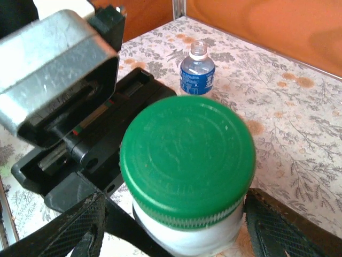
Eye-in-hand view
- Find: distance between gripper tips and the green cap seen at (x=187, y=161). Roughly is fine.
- 48 millimeters
